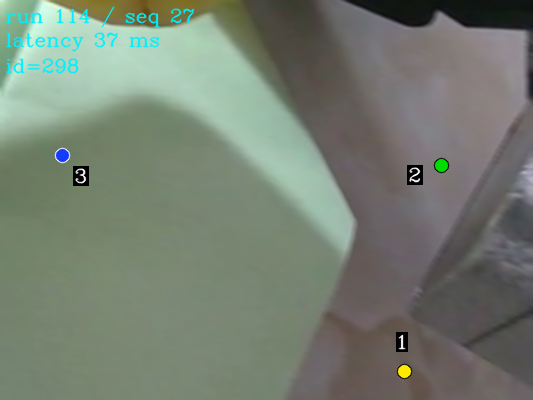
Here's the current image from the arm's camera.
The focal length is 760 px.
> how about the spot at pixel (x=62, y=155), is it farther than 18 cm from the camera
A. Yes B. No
B
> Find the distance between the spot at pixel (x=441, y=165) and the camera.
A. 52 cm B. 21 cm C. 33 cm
B
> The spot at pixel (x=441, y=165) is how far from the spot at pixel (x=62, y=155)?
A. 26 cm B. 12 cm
B
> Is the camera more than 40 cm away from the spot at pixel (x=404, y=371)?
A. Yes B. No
B
